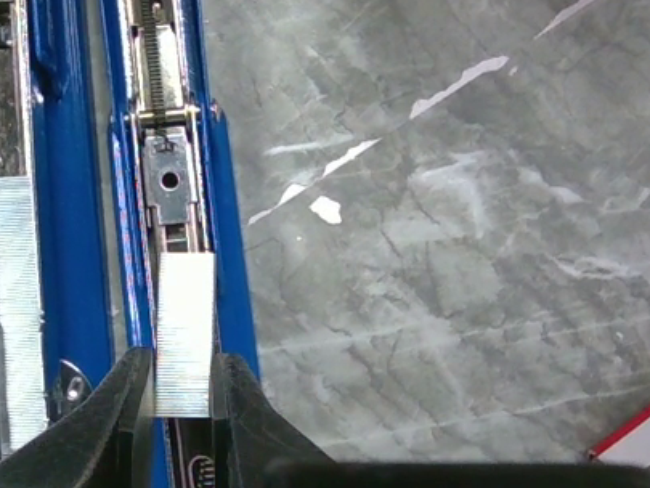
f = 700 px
Q1. Check: the surface at (103, 15) nearer than 8.3 in to camera?
A1. yep

Q2. Check: the surface at (337, 8) nearer than 4 in to camera?
A2. nope

Q3. Check: the surface at (422, 406) nearer than 4 in to camera?
A3. nope

Q4. Check: the surface at (530, 291) nearer than 6 in to camera?
A4. nope

Q5. Check: the surface at (402, 98) nearer than 10 in to camera?
A5. yep

Q6. Check: the surface at (18, 440) nearer than 12 in to camera?
A6. yep

Q7. Depth estimate for the surface at (29, 480), please. No need to be exact.
A7. Approximately 3 in.

Q8. Find the distance between the surface at (402, 98) and the surface at (422, 406). No need to be exact.
A8. approx 3 in

